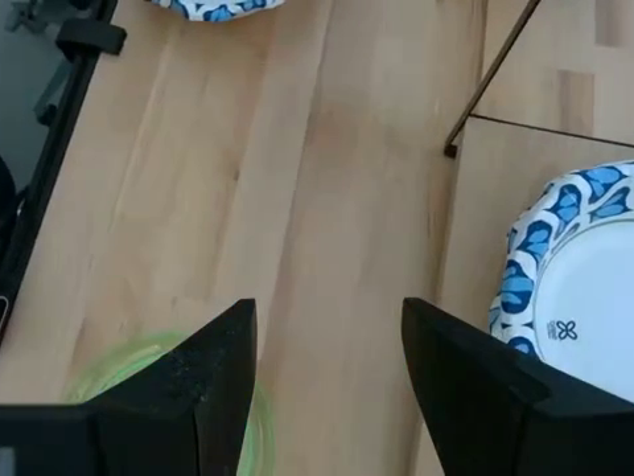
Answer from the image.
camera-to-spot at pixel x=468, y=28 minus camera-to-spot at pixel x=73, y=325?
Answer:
7.3 cm.
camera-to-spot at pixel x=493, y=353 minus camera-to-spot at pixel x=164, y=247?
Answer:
-24.8 cm.
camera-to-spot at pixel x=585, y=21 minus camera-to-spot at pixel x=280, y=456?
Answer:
9.4 cm.
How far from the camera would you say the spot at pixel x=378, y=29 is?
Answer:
37.8 cm.
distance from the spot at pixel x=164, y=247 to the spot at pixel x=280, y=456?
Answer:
17.2 cm.
